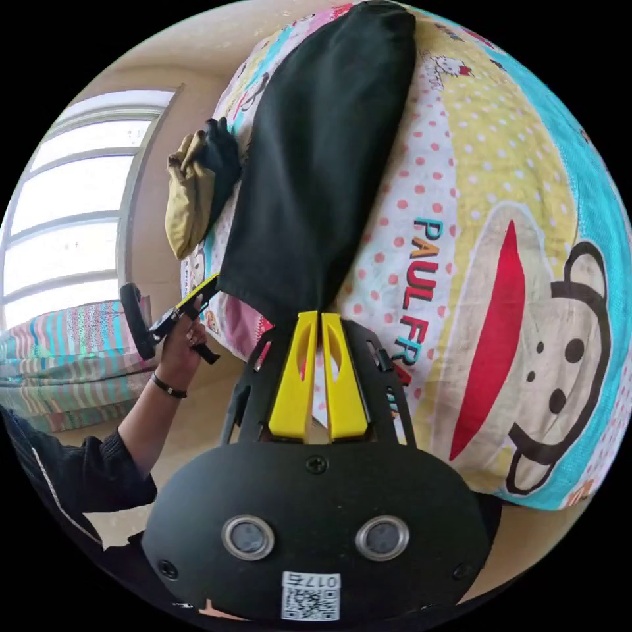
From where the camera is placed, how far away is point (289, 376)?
3.08 inches

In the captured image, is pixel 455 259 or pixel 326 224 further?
pixel 326 224

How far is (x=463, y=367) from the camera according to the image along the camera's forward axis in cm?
10.9

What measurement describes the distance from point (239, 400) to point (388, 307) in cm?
13.4

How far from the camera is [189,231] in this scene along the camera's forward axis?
14.37 inches

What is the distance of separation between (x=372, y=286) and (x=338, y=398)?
0.382 ft

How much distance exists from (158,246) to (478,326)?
1405mm

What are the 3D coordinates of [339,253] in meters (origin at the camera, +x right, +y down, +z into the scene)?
(0.024, -0.065, 0.165)

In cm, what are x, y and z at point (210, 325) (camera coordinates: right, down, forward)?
(-25.6, 0.8, 41.1)

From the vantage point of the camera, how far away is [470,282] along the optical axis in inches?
4.05

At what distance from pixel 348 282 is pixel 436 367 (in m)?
0.109

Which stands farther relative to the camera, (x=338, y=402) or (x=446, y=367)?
(x=446, y=367)

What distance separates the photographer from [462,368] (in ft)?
0.358

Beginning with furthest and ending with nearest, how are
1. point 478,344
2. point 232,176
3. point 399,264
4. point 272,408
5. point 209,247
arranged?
1. point 209,247
2. point 232,176
3. point 399,264
4. point 478,344
5. point 272,408

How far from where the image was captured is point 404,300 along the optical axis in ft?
0.461

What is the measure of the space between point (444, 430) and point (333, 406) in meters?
0.125

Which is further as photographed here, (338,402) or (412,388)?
(412,388)

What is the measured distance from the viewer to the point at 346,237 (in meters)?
0.159

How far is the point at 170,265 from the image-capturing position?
94.6 centimetres

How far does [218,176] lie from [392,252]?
0.400 m

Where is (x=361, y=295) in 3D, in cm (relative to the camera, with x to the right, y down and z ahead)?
(4.4, -2.5, 16.6)

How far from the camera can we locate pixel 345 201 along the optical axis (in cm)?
15.1

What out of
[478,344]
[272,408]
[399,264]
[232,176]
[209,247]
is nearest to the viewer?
[272,408]
